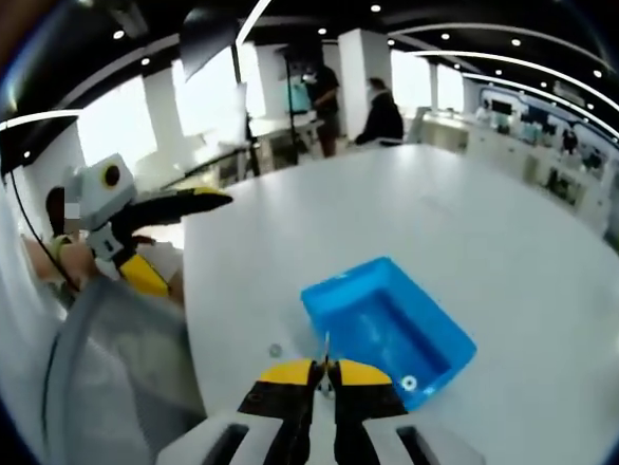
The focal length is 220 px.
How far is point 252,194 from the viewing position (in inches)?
25.16

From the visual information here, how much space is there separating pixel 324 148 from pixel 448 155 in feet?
5.895

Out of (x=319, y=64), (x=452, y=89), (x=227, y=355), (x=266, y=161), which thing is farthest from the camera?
(x=452, y=89)

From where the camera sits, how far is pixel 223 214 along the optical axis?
1.853 ft

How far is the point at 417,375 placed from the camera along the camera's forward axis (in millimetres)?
186

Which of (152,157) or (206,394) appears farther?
(152,157)

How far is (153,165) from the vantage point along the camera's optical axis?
2908 millimetres

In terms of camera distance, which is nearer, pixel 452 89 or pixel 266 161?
pixel 266 161

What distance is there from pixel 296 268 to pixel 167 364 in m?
0.249

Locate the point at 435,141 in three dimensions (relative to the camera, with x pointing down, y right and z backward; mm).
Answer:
(-1393, 1827, -2727)

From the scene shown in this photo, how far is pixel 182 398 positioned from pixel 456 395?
324 mm

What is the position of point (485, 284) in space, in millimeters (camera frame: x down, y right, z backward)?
(78, 279, -268)

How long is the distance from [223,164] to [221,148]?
57.73 inches

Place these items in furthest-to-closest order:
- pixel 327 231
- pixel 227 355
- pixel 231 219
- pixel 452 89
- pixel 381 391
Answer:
pixel 452 89 > pixel 231 219 > pixel 327 231 > pixel 227 355 > pixel 381 391

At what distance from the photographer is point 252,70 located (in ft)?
10.330

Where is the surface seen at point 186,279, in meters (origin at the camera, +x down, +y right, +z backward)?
(0.083, -0.231, -0.367)

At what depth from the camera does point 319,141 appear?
7.991 ft

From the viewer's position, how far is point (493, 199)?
0.492 meters

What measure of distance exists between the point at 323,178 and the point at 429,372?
1.956 feet

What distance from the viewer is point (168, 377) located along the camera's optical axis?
19.8cm

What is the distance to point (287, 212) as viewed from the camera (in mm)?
516

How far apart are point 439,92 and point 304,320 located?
596.4 centimetres

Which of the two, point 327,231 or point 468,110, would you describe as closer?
point 327,231
